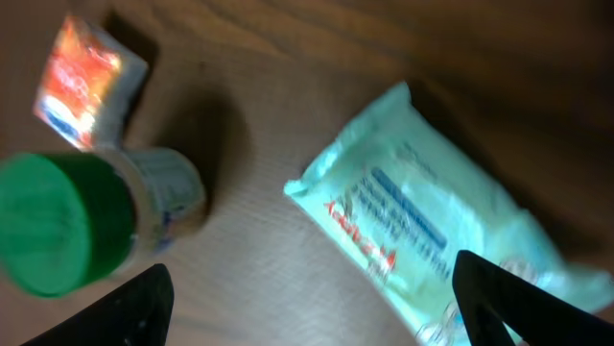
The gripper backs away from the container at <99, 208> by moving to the right.
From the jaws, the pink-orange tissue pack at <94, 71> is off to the left as seen in the photo.
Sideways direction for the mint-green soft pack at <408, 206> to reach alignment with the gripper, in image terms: left.
